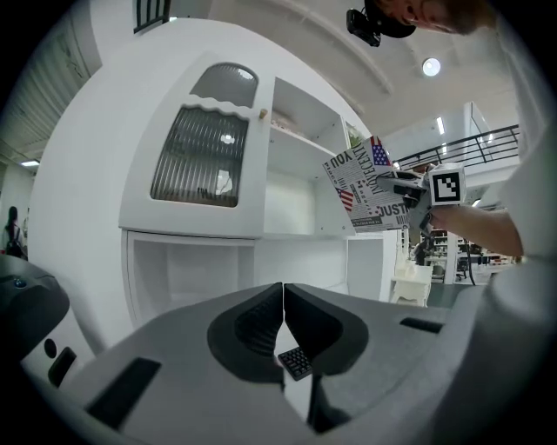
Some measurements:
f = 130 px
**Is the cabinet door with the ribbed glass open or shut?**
The door with the ribbed glass is shut.

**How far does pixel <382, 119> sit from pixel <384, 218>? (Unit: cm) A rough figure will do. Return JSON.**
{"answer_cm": 599}

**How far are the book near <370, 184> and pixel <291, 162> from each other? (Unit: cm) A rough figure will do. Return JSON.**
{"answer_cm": 33}

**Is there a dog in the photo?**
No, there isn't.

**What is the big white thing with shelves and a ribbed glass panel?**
It is a white cabinet.

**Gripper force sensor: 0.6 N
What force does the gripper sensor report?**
0.6 N

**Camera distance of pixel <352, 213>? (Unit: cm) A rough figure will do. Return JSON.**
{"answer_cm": 37}

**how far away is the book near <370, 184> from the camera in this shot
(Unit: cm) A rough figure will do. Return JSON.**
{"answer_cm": 29}

